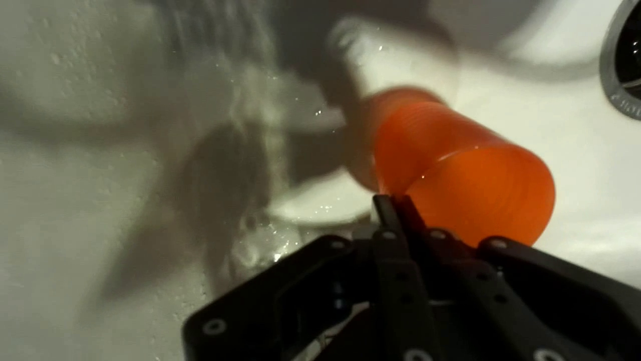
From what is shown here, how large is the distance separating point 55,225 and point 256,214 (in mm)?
141

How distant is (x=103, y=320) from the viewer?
296mm

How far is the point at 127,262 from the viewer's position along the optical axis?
10.76 inches

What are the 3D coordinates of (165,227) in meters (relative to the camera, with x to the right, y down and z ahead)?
(-0.113, 0.033, 0.263)

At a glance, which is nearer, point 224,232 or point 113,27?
point 113,27

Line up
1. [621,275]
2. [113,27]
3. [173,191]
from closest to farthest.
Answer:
[113,27], [173,191], [621,275]

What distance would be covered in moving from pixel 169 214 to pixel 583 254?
0.321 metres

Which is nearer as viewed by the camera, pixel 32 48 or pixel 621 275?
pixel 32 48

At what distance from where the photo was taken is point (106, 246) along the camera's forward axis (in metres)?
0.268

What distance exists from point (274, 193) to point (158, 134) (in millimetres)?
85

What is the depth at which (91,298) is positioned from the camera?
11.27 inches

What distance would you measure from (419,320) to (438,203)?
5.67 inches

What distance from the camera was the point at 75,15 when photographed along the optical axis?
0.677 feet

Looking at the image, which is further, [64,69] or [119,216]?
[119,216]

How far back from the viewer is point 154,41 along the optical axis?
0.701ft

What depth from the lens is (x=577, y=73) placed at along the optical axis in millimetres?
242

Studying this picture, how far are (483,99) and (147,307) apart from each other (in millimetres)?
293

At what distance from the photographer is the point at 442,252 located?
0.383ft

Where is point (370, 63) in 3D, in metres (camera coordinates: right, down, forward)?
(0.030, -0.074, 0.229)

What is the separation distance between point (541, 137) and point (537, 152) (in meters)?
0.012

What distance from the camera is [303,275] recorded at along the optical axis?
0.104 metres

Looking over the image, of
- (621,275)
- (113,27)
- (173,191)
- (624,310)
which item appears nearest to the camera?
(624,310)

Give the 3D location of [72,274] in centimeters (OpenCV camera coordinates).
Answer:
(-18.9, 7.0, 27.7)
